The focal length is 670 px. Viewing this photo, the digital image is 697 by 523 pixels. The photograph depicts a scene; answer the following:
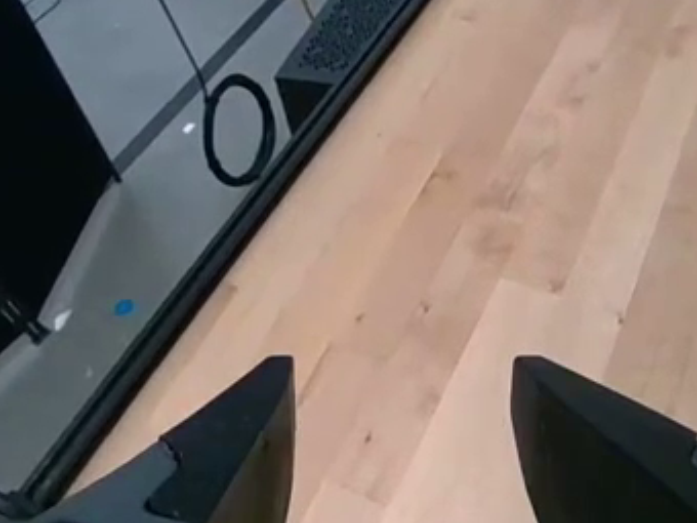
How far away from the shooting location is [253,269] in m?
0.56

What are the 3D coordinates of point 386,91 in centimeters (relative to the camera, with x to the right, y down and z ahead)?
(3.8, -17.0, 67.2)

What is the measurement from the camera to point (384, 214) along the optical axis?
572mm

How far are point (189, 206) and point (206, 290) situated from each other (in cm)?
135.2

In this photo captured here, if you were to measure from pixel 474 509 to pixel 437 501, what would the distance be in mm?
23

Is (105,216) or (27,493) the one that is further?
(105,216)

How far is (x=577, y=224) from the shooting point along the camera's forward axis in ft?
1.75

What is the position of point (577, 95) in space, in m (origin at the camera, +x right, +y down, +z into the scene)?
(0.214, -0.155, 0.628)

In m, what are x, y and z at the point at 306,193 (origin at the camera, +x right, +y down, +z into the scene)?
(-0.038, -0.060, 0.600)

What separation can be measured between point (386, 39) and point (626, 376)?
432 millimetres

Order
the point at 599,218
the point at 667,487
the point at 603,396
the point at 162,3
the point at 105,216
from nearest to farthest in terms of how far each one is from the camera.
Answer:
the point at 667,487 → the point at 603,396 → the point at 599,218 → the point at 105,216 → the point at 162,3

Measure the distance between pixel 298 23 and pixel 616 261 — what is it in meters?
2.04

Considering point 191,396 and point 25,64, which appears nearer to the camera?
point 191,396

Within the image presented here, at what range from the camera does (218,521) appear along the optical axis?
0.215 ft

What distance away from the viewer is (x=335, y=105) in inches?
25.79

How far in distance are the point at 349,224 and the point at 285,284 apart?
7.7cm

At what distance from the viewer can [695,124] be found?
58.2 cm

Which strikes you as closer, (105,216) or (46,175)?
(46,175)

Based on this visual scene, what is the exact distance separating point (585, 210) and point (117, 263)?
4.786ft

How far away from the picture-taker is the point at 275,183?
59.5cm

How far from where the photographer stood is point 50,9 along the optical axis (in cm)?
270.6

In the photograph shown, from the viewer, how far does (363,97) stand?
672 mm

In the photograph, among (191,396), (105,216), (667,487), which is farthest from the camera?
(105,216)
